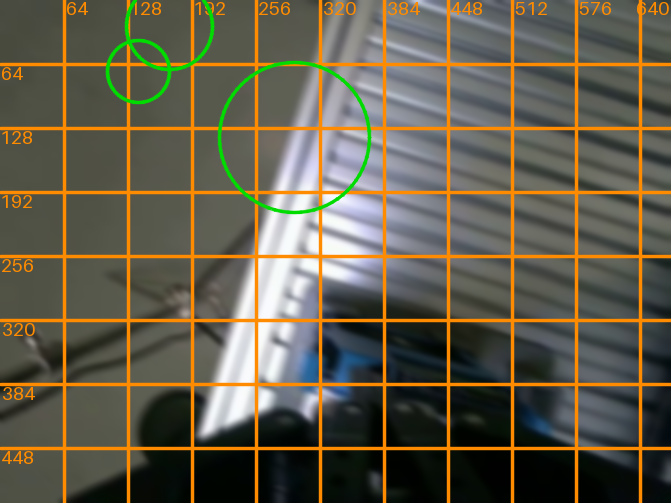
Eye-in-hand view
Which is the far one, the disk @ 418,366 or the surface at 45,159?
The surface at 45,159
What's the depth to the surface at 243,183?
119.3 cm
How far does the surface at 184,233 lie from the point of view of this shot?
119.9 cm
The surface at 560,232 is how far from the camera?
34.8 cm
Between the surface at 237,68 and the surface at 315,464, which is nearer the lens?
The surface at 315,464
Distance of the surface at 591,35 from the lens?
34.3 cm
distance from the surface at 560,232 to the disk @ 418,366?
21.5 cm
